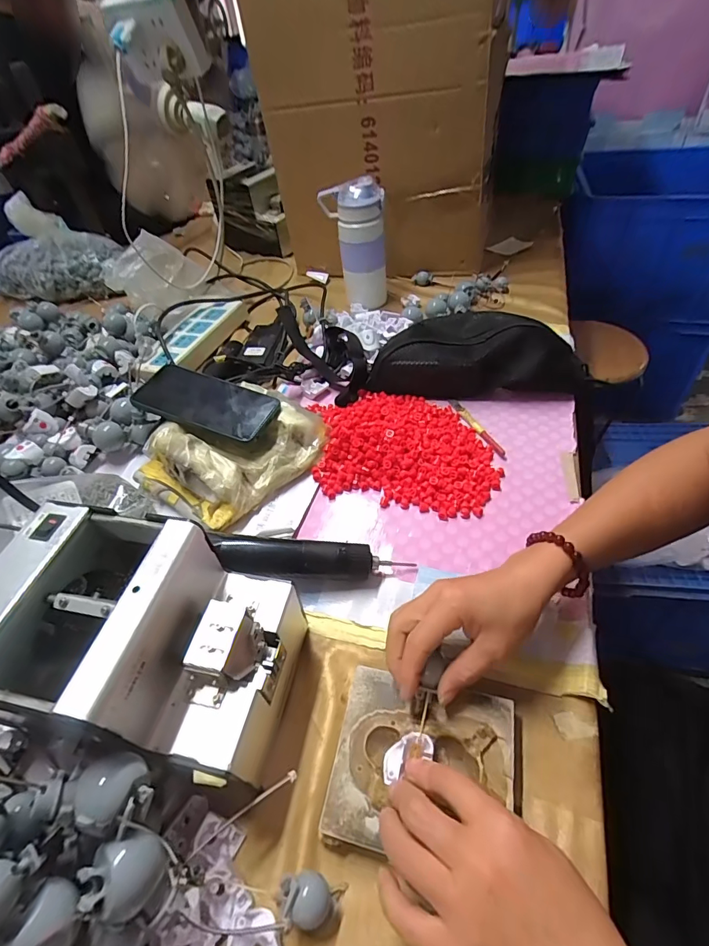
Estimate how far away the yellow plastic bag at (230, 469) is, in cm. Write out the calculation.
Opposite edges: (163, 503), (297, 405)
True span parallel to the image plane ≈ 18.8 cm
Apparent span = √((297 − 163)² + (503 − 405)²) = 166 px
Focal length ≈ 440 px
Distance from the camera = focal length × true span / apparent span = 440 × 18.8 / 166 = 49.8 cm
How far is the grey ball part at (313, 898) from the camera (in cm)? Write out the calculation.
Opposite edges: (309, 869), (309, 935)
True span parallel to the image plane ≈ 3.9 cm
Apparent span = 935 − 869 = 66 px
Distance from the camera = focal length × true span / apparent span = 440 × 3.9 / 66 = 26.0 cm
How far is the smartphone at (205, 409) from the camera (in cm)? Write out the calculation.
Opposite edges: (141, 386), (268, 427)
True span parallel to the image plane ≈ 15.5 cm
Apparent span = √((268 − 141)² + (427 − 386)²) = 133 px
Distance from the camera = focal length × true span / apparent span = 440 × 15.5 / 133 = 51.3 cm
